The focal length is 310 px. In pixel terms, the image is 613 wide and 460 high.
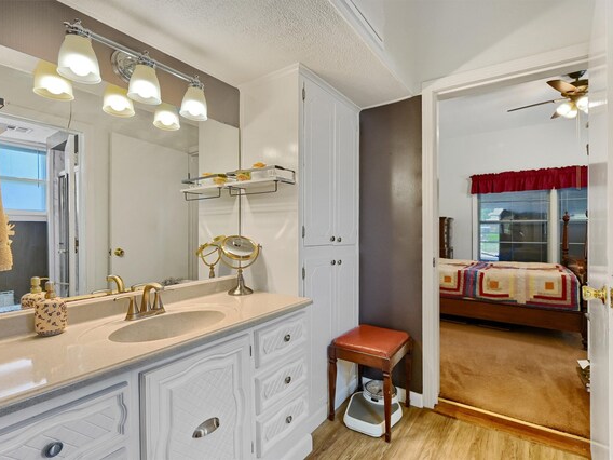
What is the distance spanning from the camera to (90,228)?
1404mm

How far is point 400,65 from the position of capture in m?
1.92

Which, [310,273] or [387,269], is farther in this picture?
[387,269]

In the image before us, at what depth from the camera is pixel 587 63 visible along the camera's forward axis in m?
1.60

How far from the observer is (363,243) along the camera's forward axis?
2344 mm

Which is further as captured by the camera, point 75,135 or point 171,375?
point 75,135

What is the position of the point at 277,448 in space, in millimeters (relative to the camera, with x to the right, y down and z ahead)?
(-131, 1021, 1451)

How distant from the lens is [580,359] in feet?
8.90

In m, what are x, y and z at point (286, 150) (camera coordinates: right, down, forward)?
(-0.11, -0.45, 1.77)

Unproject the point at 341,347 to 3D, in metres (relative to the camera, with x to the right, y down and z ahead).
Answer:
(0.22, 0.73, 1.92)

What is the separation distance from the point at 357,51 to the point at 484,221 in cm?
504

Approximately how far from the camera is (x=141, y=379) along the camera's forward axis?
948mm

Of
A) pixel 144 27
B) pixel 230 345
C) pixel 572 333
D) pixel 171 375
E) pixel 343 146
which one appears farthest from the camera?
pixel 572 333

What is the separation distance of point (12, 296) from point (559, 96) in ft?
17.3

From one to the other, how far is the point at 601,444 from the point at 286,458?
4.33 ft

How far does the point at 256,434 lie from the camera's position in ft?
4.40

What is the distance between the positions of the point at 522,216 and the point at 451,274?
2.56 m

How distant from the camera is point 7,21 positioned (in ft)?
3.80

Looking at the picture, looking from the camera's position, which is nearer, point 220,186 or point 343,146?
point 220,186

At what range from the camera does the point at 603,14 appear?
1.00 m

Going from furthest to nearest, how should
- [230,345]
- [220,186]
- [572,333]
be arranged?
[572,333] > [220,186] > [230,345]

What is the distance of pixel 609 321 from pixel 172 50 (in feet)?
7.01

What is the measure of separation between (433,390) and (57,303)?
214 cm
